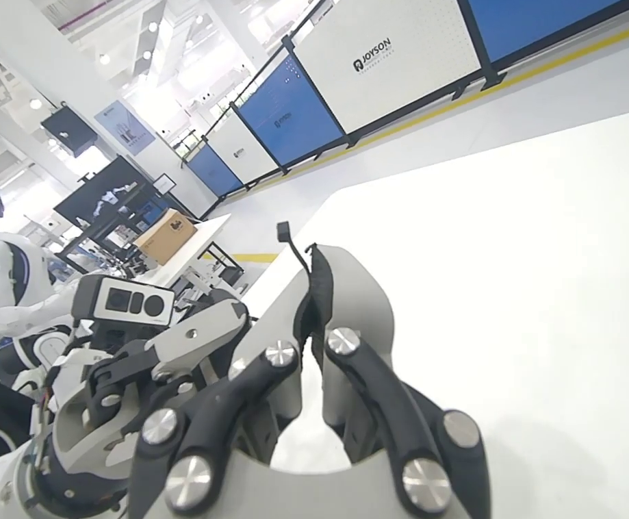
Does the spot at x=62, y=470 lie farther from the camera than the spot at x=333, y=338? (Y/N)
Y

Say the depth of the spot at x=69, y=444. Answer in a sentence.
In camera coordinates, the spot at x=69, y=444 has a depth of 16.5 cm.

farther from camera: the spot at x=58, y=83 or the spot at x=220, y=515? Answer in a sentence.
Between the spot at x=58, y=83 and the spot at x=220, y=515, the greater distance from the camera belongs to the spot at x=58, y=83.

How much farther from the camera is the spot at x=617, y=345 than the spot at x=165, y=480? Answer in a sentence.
With the spot at x=165, y=480 set to zero depth, the spot at x=617, y=345 sits at 11.9 cm.

